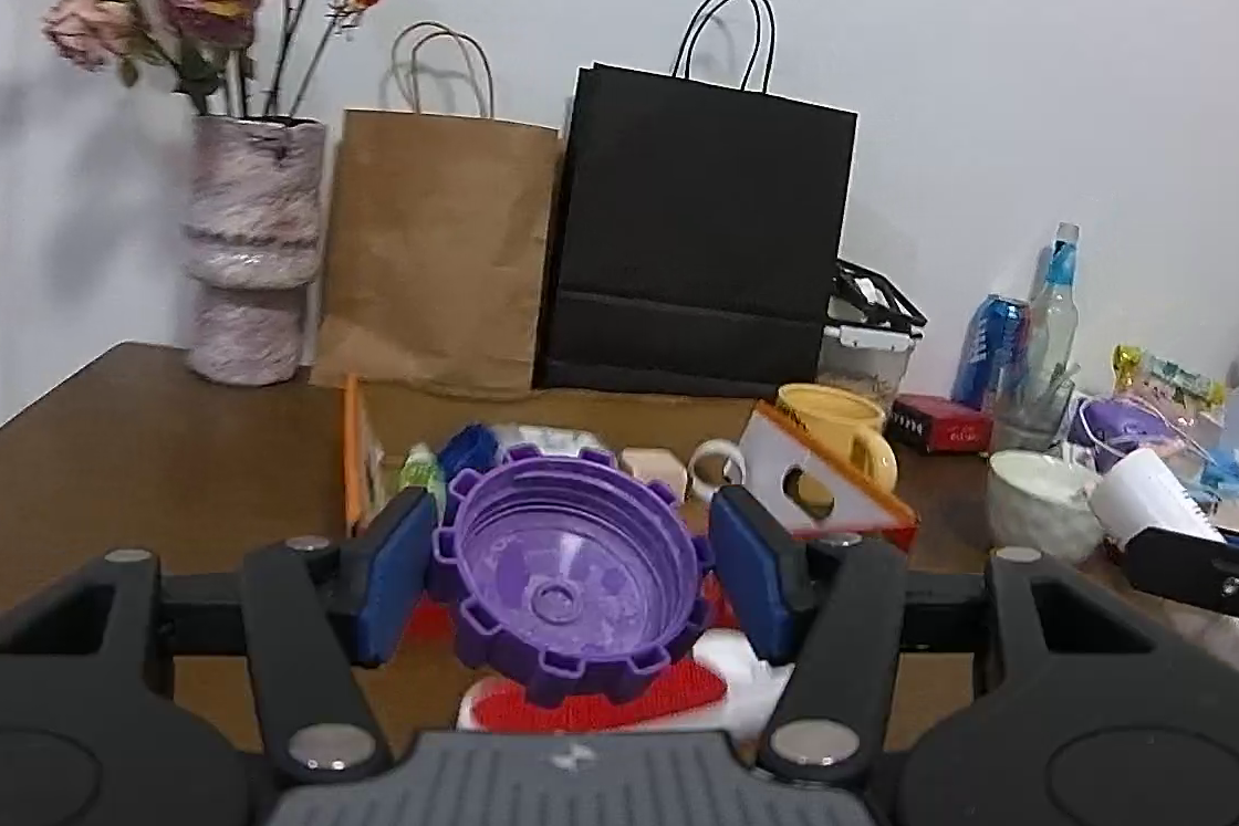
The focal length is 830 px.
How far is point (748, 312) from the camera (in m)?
0.742
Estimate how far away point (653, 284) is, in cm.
73.1
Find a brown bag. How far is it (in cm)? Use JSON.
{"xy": [443, 206], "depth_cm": 74.7}
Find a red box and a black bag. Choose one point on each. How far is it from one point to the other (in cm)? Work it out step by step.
Red box: pixel (934, 425), depth: about 79.9 cm
Black bag: pixel (700, 200), depth: about 72.2 cm
Offset in the image plane: about 34.2 cm
Depth offset = 79.9 - 72.2 = 7.7 cm
Distance = sqrt(offset in the image plane^2 + depth offset^2) = sqrt(34.2^2 + 7.7^2) = 35.1 cm
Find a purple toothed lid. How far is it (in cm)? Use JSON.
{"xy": [565, 570], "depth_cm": 14.8}
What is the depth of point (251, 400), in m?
0.687
